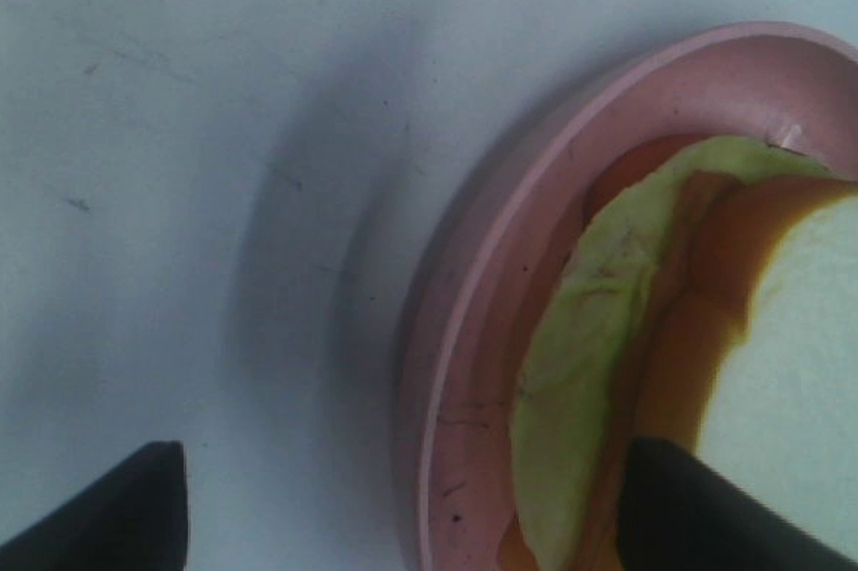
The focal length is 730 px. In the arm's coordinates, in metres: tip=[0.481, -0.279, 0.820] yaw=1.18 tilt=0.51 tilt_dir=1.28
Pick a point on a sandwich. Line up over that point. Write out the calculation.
Sandwich: pixel (756, 376)
Spot straight below the gripper: (272, 366)
Offset right in the picture ≈ 0.099 m
Offset up in the picture ≈ -0.001 m
Picture right, in the arm's axes = (cos(yaw), sin(yaw)) = (cos(1.18), sin(1.18)) = (0.381, 0.925)
Picture up, in the arm's axes = (-sin(yaw), cos(yaw)) = (-0.925, 0.381)
Move = offset right × picture right + offset up × picture up = 0.099 × (0.381, 0.925) + (-0.001) × (-0.925, 0.381) = (0.039, 0.091) m
Target = tip + move = (0.481, -0.279) + (0.039, 0.091) = (0.520, -0.188) m
Length of the move = √(0.039² + 0.091²) = 0.099 m
Lined up before the move (within 0.02 m)? 0.099 ≥ 0.02, so no
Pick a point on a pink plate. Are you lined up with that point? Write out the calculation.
Pink plate: pixel (449, 420)
Spot straight below the gripper: (272, 366)
Offset right in the picture ≈ 0.046 m
Offset up in the picture ≈ -0.021 m
Picture right, in the arm's axes = (cos(yaw), sin(yaw)) = (cos(1.18), sin(1.18)) = (0.381, 0.925)
Picture up, in the arm's axes = (-sin(yaw), cos(yaw)) = (-0.925, 0.381)
Move = offset right × picture right + offset up × picture up = 0.046 × (0.381, 0.925) + (-0.021) × (-0.925, 0.381) = (0.037, 0.035) m
Target = tip + move = (0.481, -0.279) + (0.037, 0.035) = (0.518, -0.244) m
Length of the move = √(0.037² + 0.035²) = 0.051 m
Lined up (within 0.02 m)? 0.051 ≥ 0.02, so no
